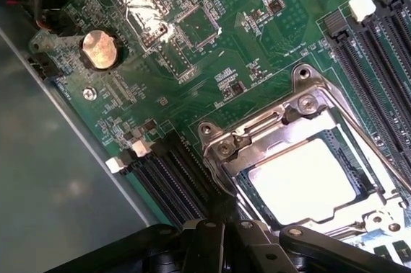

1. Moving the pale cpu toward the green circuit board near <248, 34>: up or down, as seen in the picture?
up
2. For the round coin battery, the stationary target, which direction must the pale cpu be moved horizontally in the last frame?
left
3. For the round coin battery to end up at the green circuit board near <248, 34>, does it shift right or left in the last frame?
right
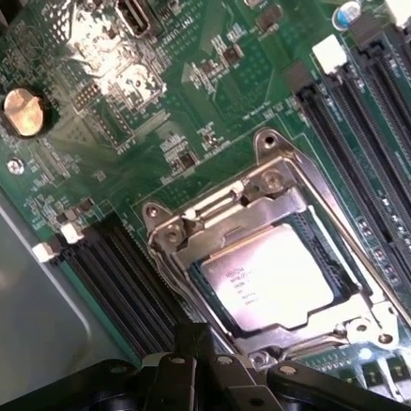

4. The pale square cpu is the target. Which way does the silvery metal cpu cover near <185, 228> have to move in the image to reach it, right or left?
right
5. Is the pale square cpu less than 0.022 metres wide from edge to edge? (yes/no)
no
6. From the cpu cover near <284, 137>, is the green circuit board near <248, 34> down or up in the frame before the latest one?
up
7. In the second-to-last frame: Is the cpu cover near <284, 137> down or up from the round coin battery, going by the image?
down
